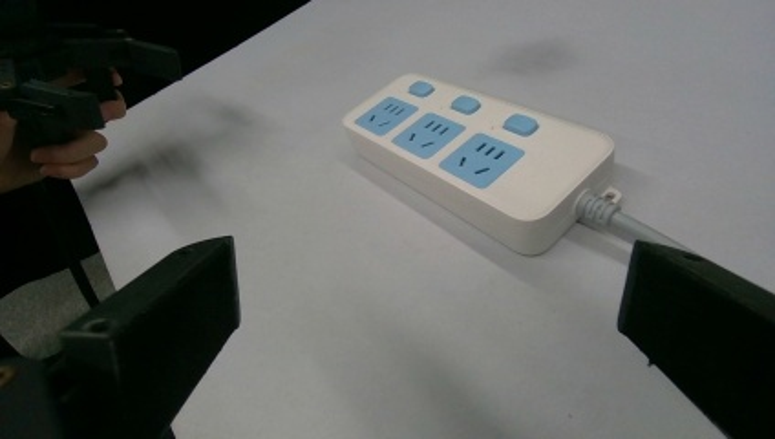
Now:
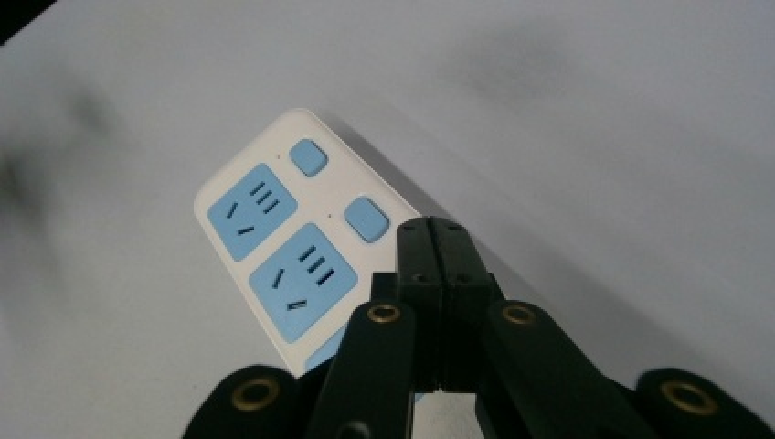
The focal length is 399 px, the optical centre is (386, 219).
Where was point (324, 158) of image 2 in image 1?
[432, 87]
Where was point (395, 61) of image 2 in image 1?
[460, 65]
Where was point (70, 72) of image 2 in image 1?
[212, 100]
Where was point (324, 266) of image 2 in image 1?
[442, 126]
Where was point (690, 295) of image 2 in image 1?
[663, 131]
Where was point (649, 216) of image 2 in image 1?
[633, 105]
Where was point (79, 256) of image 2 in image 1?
[232, 185]
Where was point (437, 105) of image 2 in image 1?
[492, 80]
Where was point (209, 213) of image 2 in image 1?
[356, 121]
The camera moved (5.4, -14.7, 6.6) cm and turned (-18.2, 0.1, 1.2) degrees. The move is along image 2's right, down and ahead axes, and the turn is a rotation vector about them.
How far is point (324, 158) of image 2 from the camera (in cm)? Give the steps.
Match in image 1: (432, 87)
Lens distortion: small
Without the rotation = (432, 87) rotated by (18.2, -0.1, -1.2) degrees = (435, -77)
Shift in y = -77 - 158 = -235 px
Pixels from centre = -77 - 219 = -296 px
Depth = (focal length * move down - pixels from centre * move ahead) / shift = (399 * (-14.7) - (-296) * 6.6) / (-235) = (-5865.3 - (-1953.6)) / (-235) = -3911.7 / (-235) = 16.6 cm
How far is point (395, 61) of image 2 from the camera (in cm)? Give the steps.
Match in image 1: (460, 65)
Lens distortion: small
Without the rotation = (460, 65) rotated by (18.2, -0.1, -1.2) degrees = (469, -110)
Shift in y = -110 - 61 = -171 px
Pixels from centre = -110 - 219 = -329 px
Depth = (focal length * move down - pixels from centre * move ahead) / shift = (399 * (-14.7) - (-329) * 6.6) / (-171) = (-5865.3 - (-2171.4)) / (-171) = -3693.9 / (-171) = 21.6 cm
